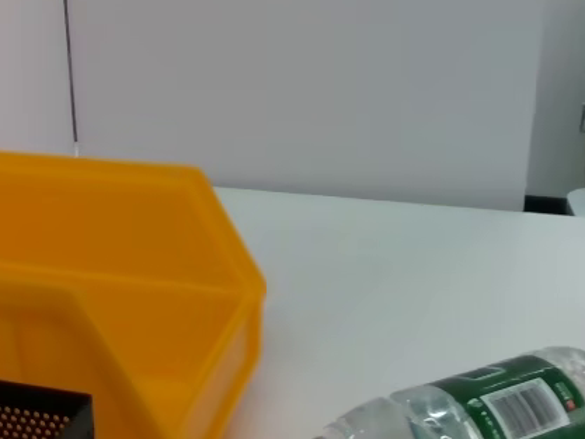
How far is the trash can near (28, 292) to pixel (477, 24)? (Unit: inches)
roughly 19.6 in
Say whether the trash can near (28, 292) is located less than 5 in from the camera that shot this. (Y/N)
N
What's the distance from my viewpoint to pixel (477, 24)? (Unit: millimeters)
roughly 690 mm
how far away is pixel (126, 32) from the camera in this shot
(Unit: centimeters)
roughly 73.8 cm
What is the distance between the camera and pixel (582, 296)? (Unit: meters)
roughly 0.567 m
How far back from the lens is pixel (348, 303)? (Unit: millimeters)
roughly 550 mm
